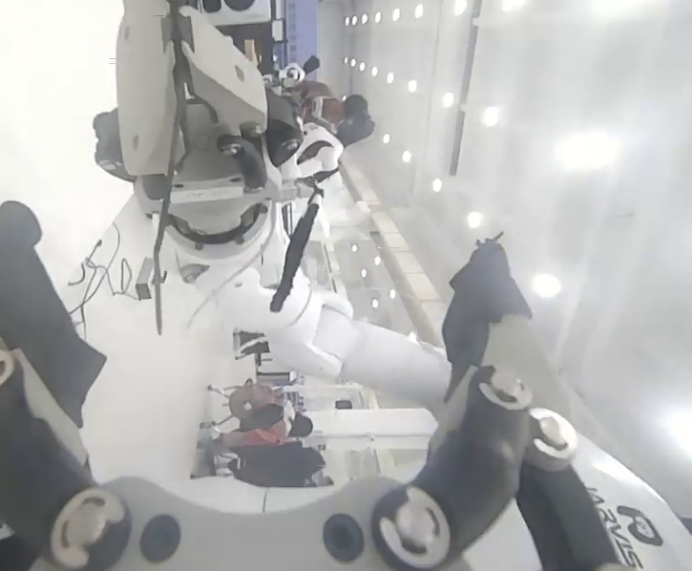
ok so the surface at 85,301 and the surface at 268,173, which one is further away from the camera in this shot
The surface at 85,301
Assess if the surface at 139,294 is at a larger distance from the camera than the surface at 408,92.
No
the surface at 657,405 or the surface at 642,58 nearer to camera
The surface at 642,58
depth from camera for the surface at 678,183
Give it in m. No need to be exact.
4.3 metres
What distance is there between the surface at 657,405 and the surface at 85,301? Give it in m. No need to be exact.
5.2 metres
